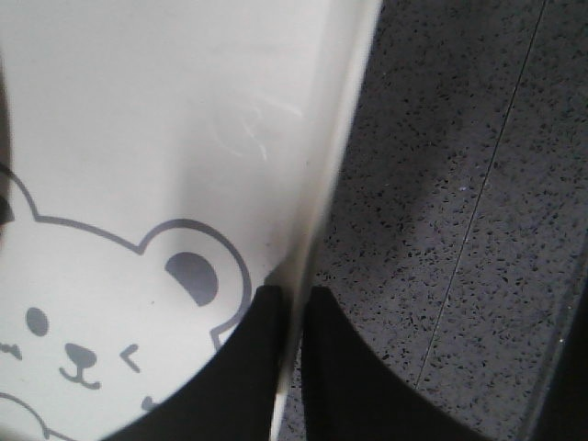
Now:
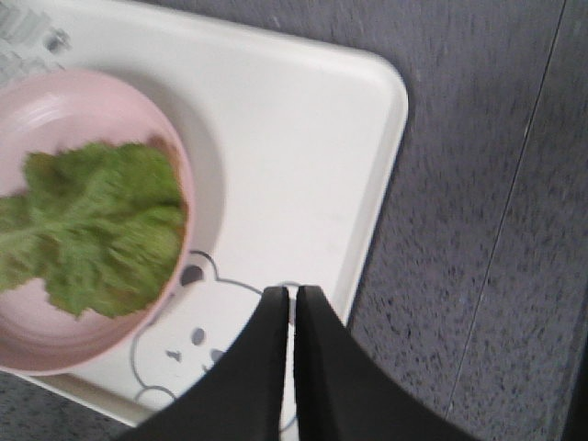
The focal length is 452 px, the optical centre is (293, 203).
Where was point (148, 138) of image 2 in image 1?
hidden
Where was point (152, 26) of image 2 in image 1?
out of view
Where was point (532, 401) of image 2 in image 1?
[538, 293]
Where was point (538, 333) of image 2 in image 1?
[550, 220]
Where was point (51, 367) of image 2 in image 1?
hidden
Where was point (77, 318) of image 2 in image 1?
hidden
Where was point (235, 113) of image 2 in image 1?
out of view
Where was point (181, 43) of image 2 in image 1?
out of view
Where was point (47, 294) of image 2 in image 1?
out of view
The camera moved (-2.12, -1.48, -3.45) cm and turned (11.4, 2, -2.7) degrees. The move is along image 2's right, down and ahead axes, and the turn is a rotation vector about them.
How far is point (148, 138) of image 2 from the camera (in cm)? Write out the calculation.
In image 1: hidden, so can't triangulate
Depth by eye ~ 32.1 cm
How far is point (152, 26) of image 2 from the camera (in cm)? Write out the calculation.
In image 1: out of view, so can't triangulate
Depth by eye ~ 35.1 cm
